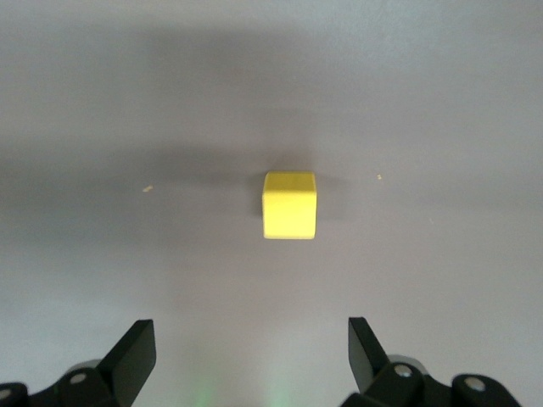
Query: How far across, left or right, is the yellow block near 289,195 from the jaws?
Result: 2.7 centimetres to the right.
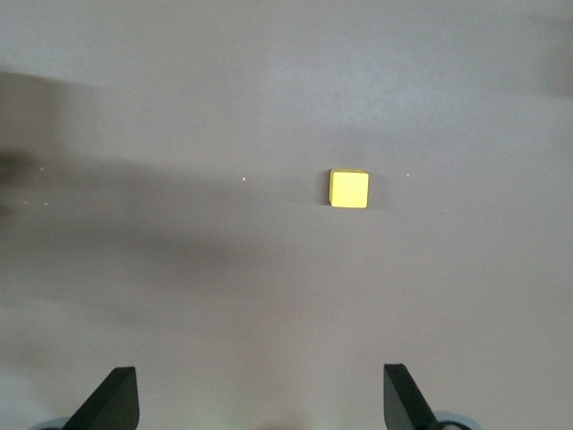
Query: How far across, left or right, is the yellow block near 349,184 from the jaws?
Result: 9.8 centimetres to the right.
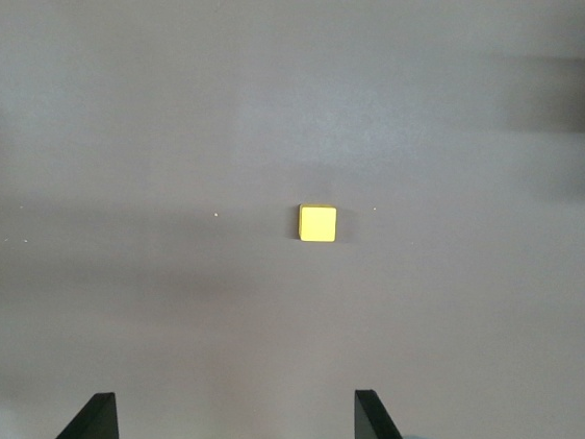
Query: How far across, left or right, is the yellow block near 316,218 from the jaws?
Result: 9.2 centimetres to the right.
